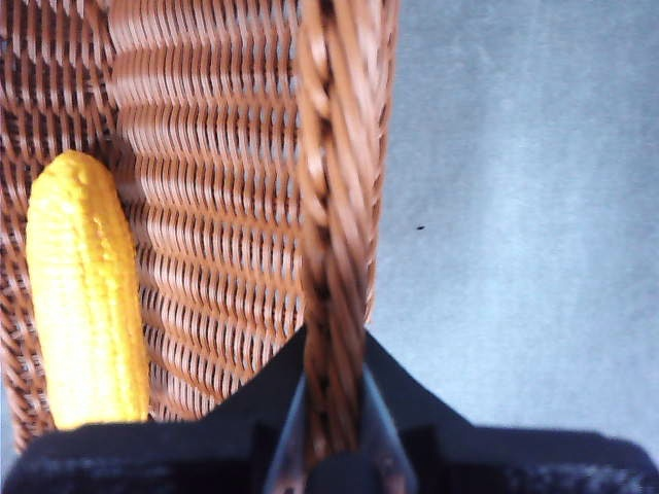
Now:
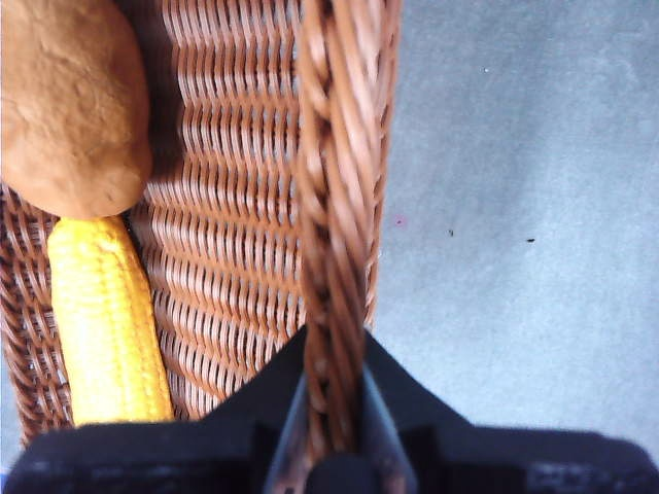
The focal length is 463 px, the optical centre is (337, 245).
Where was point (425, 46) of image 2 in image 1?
hidden
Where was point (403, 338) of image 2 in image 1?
hidden
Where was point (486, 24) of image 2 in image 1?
hidden
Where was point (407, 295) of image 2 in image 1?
hidden
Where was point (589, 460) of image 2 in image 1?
on the gripper
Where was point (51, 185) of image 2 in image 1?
out of view
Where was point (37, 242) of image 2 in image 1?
out of view
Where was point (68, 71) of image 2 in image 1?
out of view
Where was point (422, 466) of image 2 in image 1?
on the gripper
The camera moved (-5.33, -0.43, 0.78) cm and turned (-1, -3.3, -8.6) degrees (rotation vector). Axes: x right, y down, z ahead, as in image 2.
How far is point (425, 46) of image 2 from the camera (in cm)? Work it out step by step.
Same point in image 1: hidden, so can't triangulate
Estimated depth ≈ 32.3 cm
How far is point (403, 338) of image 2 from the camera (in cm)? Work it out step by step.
Same point in image 1: hidden, so can't triangulate
Estimated depth ≈ 34.2 cm
